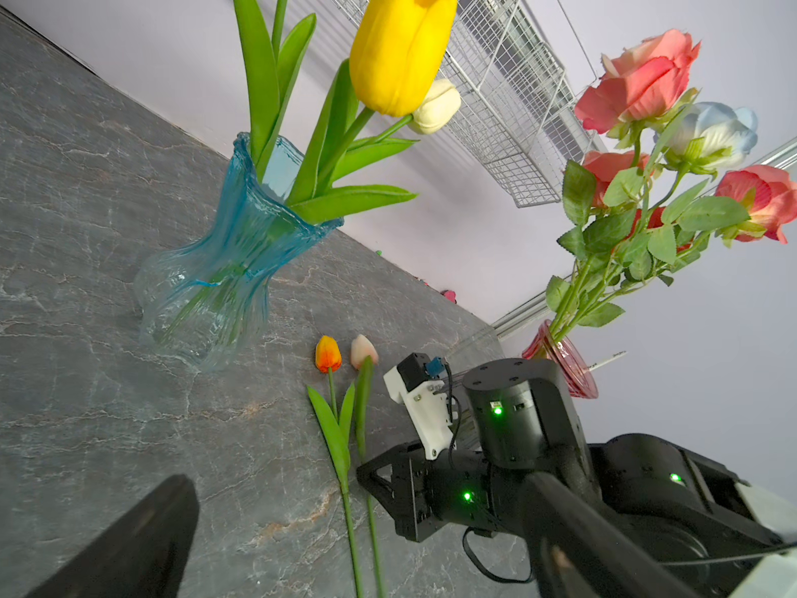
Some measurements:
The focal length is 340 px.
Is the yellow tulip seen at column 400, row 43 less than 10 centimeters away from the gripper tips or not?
No
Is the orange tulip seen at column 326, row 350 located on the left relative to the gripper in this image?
Yes
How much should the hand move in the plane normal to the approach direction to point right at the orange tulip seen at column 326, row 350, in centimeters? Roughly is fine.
3 centimeters to the left; 15 centimeters down
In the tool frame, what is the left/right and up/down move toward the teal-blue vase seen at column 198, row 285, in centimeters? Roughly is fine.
12 centimeters to the left; 2 centimeters down
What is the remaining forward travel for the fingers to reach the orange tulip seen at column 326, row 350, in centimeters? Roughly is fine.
Roughly 29 centimeters
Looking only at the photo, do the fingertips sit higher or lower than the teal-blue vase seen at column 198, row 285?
Lower
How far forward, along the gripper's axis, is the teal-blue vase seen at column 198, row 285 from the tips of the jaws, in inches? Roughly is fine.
Roughly 7 inches
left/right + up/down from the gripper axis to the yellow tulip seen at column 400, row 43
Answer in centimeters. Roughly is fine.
2 centimeters to the right; 11 centimeters up
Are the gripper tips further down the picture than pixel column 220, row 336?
Yes
